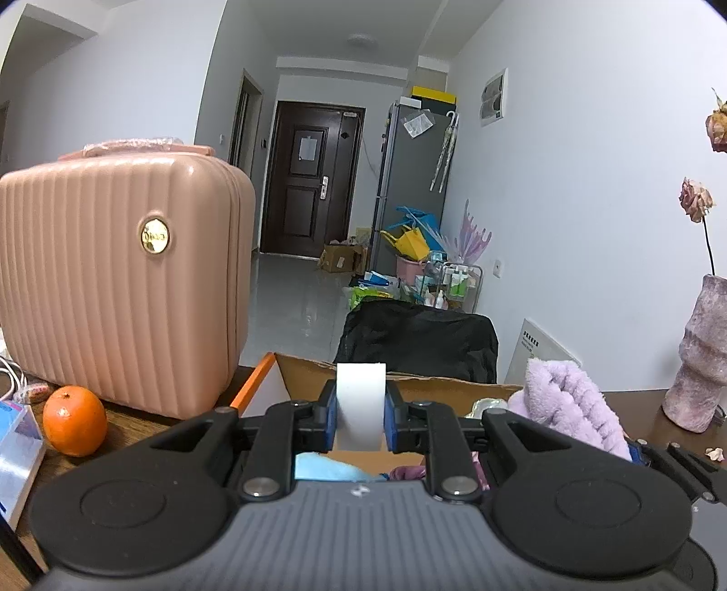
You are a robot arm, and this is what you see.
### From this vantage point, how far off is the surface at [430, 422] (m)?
0.090 m.

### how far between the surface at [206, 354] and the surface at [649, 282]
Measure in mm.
987 mm.

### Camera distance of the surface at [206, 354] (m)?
0.251 m.

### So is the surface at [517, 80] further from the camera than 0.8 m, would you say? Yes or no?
Yes.

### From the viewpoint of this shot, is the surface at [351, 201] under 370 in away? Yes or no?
Yes.

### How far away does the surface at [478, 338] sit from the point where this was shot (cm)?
103.0 cm.

